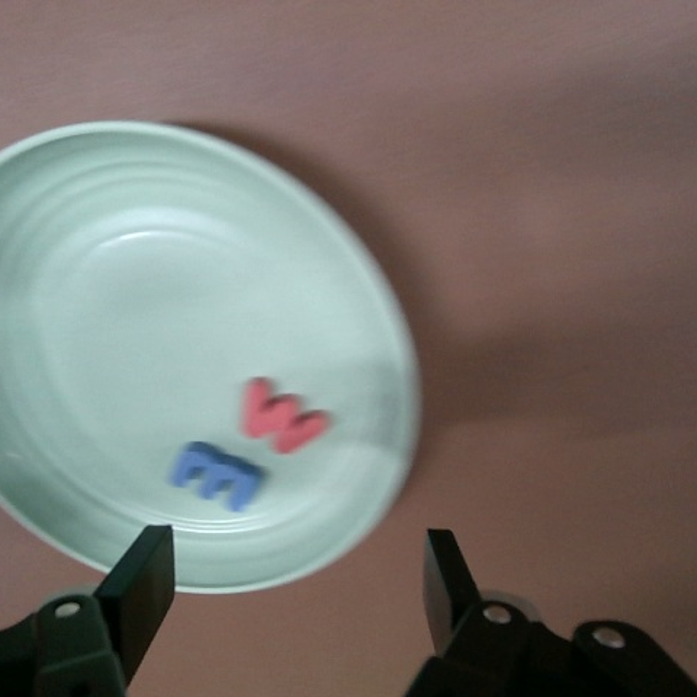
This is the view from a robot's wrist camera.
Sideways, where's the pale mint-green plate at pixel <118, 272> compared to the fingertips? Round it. left 8 centimetres
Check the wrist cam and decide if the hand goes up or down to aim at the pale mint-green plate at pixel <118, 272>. up
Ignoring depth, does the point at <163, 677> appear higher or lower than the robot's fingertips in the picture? lower
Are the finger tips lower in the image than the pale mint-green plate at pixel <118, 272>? yes
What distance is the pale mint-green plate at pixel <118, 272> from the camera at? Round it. 22 centimetres
